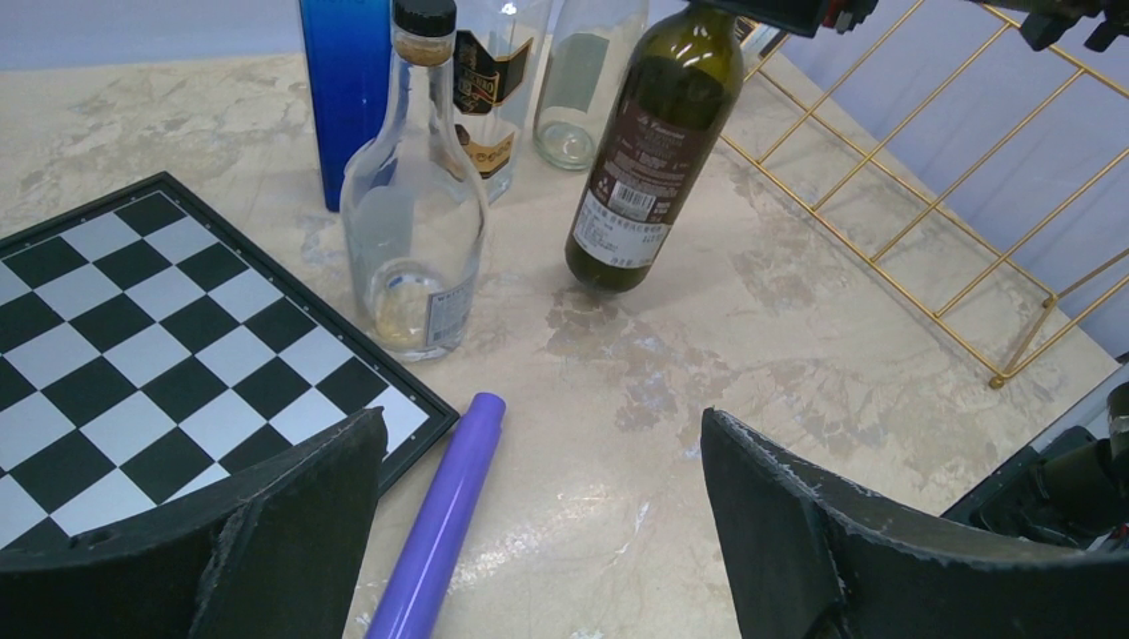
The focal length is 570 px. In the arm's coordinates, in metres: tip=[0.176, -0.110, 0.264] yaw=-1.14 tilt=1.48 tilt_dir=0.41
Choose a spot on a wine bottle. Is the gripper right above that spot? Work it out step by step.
Wine bottle: at (679, 92)
Going straight down, the gripper lands at: (460, 607)
Error right in the picture: about 0.083 m
Error up in the picture: about 0.241 m
Picture right, in the arm's axes = (cos(yaw), sin(yaw)) = (cos(-1.14), sin(-1.14)) = (0.418, -0.909)
Picture up, in the arm's axes = (-sin(yaw), cos(yaw)) = (0.909, 0.418)
Move = error right * picture right + error up * picture up = 0.083 * (0.418, -0.909) + 0.241 * (0.909, 0.418) = (0.254, 0.025) m
New position = tip + move = (0.176, -0.110) + (0.254, 0.025) = (0.430, -0.085) m
Length of the move = sqrt(0.254^2 + 0.025^2) = 0.255 m
Lined up (within 0.02 m)? 0.255 >= 0.02, so no
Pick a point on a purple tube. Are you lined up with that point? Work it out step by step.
Purple tube: at (417, 598)
Going straight down, the gripper lands at: (460, 607)
Error right in the picture: about -0.026 m
Error up in the picture: about -0.002 m
Picture right, in the arm's axes = (cos(yaw), sin(yaw)) = (cos(-1.14), sin(-1.14)) = (0.418, -0.909)
Picture up, in the arm's axes = (-sin(yaw), cos(yaw)) = (0.909, 0.418)
Move = error right * picture right + error up * picture up = -0.026 * (0.418, -0.909) + (-0.002) * (0.909, 0.418) = (-0.013, 0.023) m
New position = tip + move = (0.176, -0.110) + (-0.013, 0.023) = (0.163, -0.087) m
Length of the move = sqrt((-0.013)^2 + 0.023^2) = 0.026 m
Lined up (within 0.02 m)? 0.026 >= 0.02, so no
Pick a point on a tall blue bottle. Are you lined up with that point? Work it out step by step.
Tall blue bottle: at (346, 79)
Going straight down, the gripper lands at: (460, 607)
Error right in the picture: about -0.126 m
Error up in the picture: about 0.311 m
Picture right, in the arm's axes = (cos(yaw), sin(yaw)) = (cos(-1.14), sin(-1.14)) = (0.418, -0.909)
Picture up, in the arm's axes = (-sin(yaw), cos(yaw)) = (0.909, 0.418)
Move = error right * picture right + error up * picture up = -0.126 * (0.418, -0.909) + 0.311 * (0.909, 0.418) = (0.230, 0.245) m
New position = tip + move = (0.176, -0.110) + (0.230, 0.245) = (0.406, 0.135) m
Length of the move = sqrt(0.230^2 + 0.245^2) = 0.336 m
Lined up (within 0.02 m)? 0.336 >= 0.02, so no
